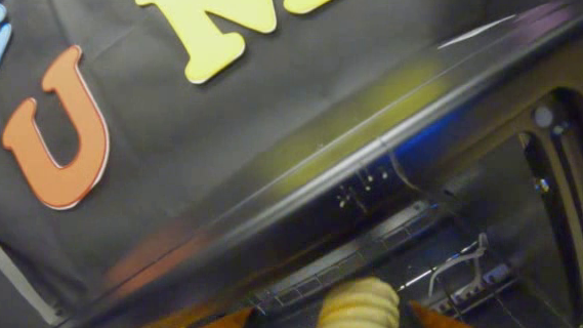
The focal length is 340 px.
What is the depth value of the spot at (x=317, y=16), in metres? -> 0.459
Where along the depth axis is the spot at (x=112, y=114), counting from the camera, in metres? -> 0.515
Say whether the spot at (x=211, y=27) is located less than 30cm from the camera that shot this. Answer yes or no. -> No.
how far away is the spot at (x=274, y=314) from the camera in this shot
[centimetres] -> 27.7
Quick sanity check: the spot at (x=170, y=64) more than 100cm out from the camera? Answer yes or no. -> No.
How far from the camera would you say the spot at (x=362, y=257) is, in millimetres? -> 274
